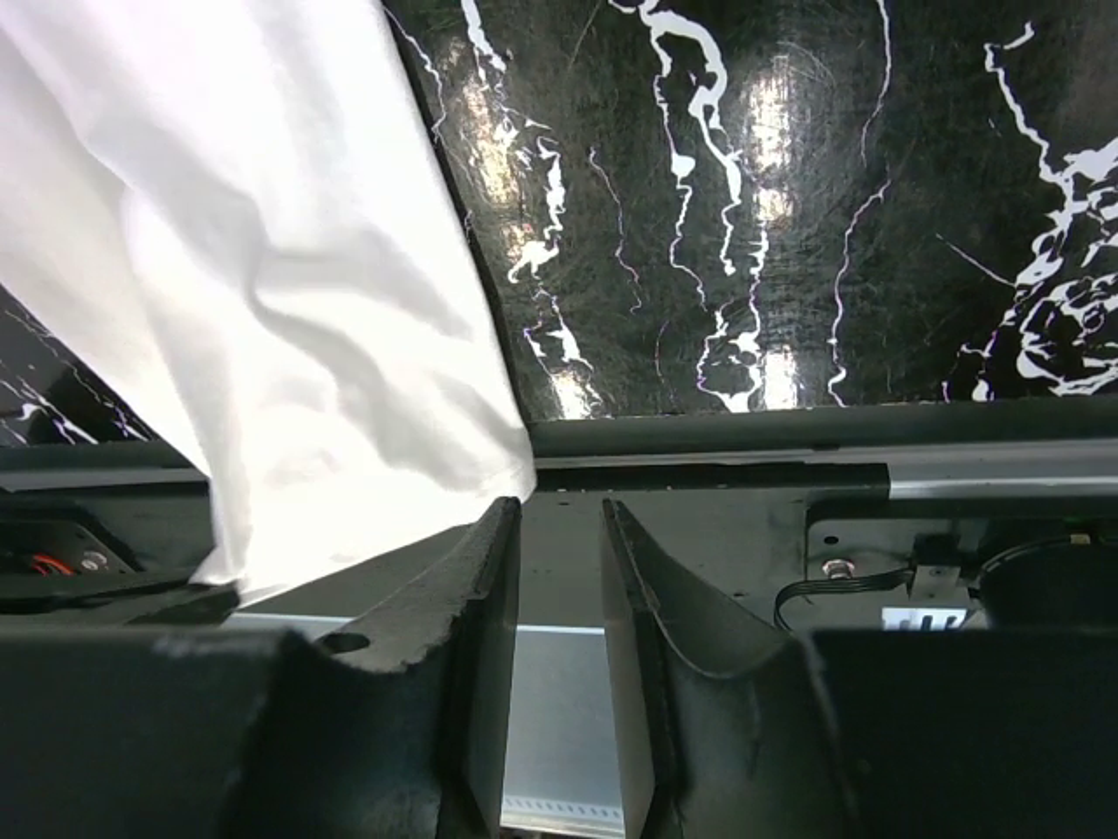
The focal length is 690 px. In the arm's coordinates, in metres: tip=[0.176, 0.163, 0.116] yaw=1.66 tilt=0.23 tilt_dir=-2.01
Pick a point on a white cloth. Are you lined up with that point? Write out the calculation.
White cloth: at (231, 228)
Going straight down, the gripper lands at: (625, 260)
Offset right in the image ≈ -0.129 m
Offset up in the image ≈ 0.012 m
Image right, in the arm's axes = (cos(yaw), sin(yaw)) = (cos(1.66), sin(1.66)) = (-0.089, 0.996)
Image up, in the arm's axes = (-sin(yaw), cos(yaw)) = (-0.996, -0.089)
Move = offset right * image right + offset up * image up = -0.129 * (-0.089, 0.996) + 0.012 * (-0.996, -0.089) = (0.000, -0.130) m
New position = tip + move = (0.176, 0.163) + (0.000, -0.130) = (0.176, 0.033) m
Length of the move = sqrt(0.000^2 + (-0.130)^2) = 0.130 m
Lined up (within 0.02 m)? 0.130 >= 0.02, so no
